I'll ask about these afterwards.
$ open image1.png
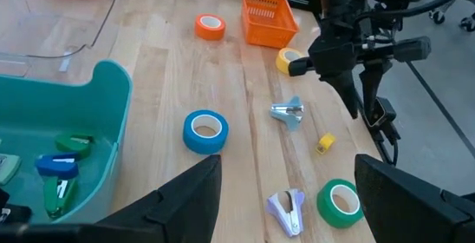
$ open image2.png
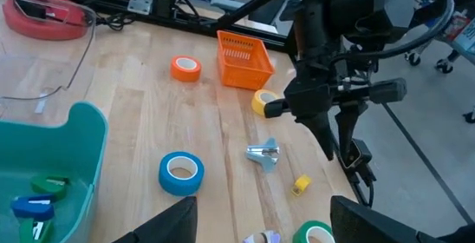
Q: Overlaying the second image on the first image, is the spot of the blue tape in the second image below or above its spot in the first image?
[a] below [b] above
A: [a]
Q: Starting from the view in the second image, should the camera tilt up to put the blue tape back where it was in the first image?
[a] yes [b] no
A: [b]
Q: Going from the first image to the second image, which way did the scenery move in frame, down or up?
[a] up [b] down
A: [b]
